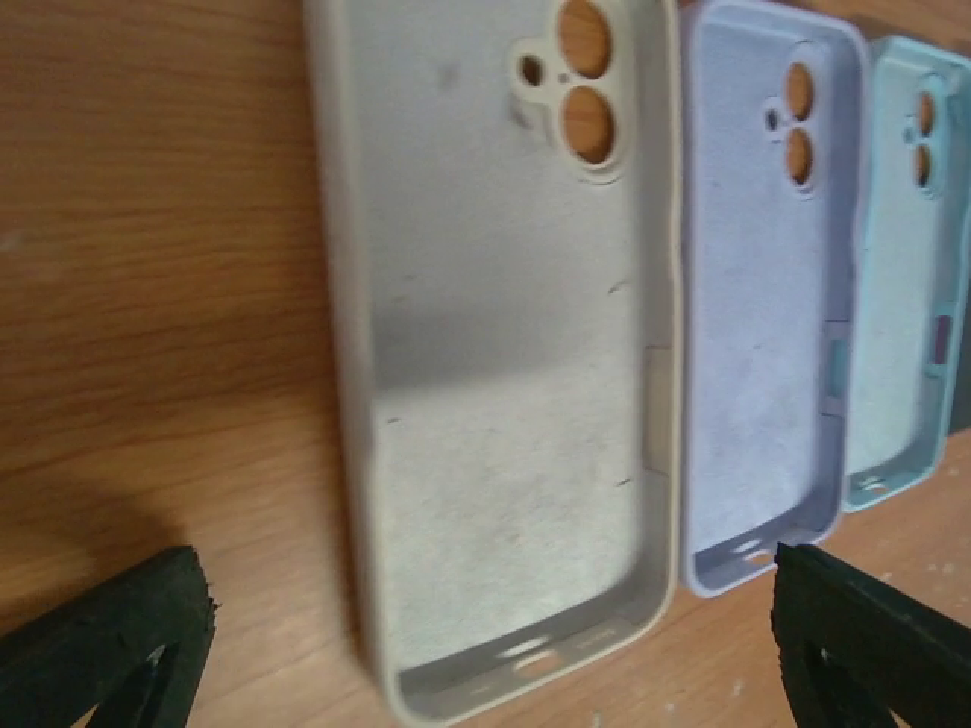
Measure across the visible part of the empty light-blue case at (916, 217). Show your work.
True size: about 15.1 cm
Edges: (898, 492), (928, 46)
Size in pixels = sqrt((928 - 898)^2 + (492 - 46)^2) = 447 px
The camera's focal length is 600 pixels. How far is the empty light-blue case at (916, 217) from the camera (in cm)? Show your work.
Distance from the camera = focal length * true size / size in pixels = 600 * 15.1 / 447 = 20.3 cm
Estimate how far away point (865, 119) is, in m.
0.17
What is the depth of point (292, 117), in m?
0.10
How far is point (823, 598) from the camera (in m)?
0.08
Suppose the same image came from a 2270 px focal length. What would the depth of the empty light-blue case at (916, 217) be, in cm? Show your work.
Distance from the camera = focal length * true size / size in pixels = 2270 * 15.1 / 447 = 76.7 cm
